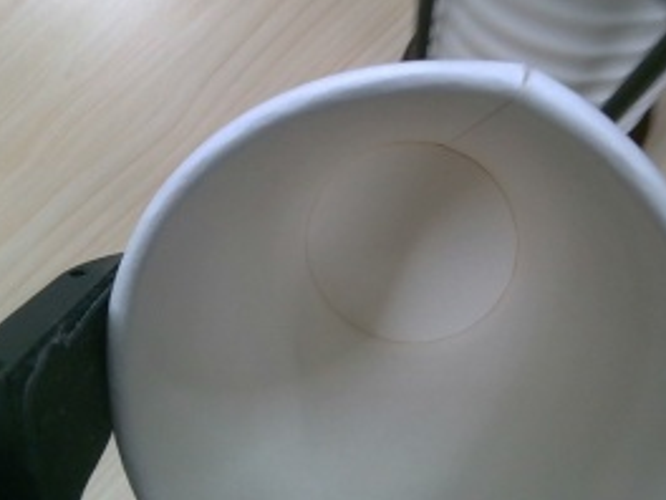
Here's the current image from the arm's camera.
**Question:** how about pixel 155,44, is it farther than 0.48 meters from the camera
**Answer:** no

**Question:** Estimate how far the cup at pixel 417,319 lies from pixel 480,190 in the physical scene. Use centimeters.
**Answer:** 3.1 centimeters

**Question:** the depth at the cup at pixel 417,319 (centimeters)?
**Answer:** 11.7 centimeters

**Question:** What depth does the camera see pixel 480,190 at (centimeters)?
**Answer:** 10.3 centimeters

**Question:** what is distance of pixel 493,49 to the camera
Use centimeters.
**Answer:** 15.8 centimeters

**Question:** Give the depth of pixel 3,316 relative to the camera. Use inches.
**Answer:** 8.5 inches

